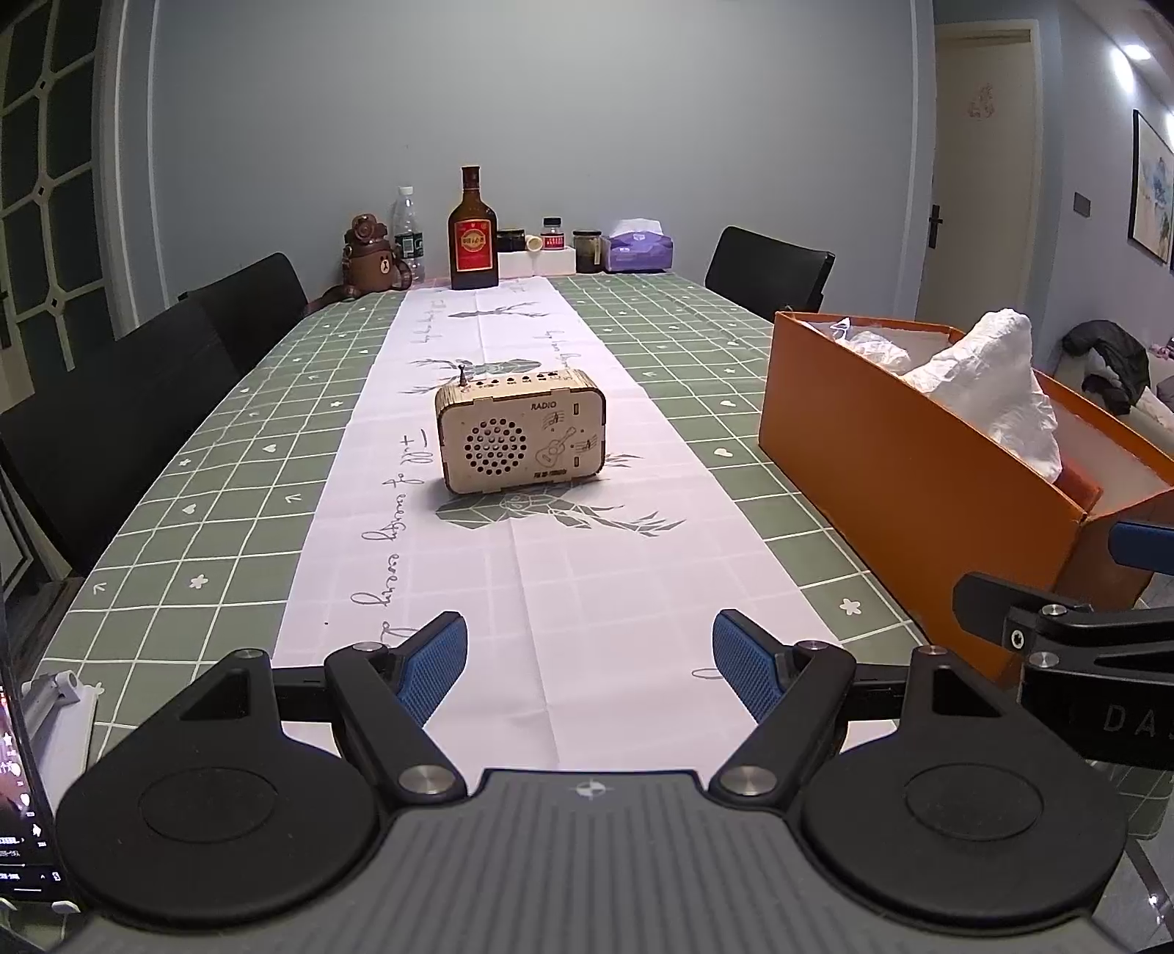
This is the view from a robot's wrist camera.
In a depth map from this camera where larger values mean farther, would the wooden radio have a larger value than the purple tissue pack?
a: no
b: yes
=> a: no
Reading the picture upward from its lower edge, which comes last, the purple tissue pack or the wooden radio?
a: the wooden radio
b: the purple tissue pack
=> b: the purple tissue pack
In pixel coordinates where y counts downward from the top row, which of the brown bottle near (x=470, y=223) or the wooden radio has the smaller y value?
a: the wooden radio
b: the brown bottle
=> b: the brown bottle
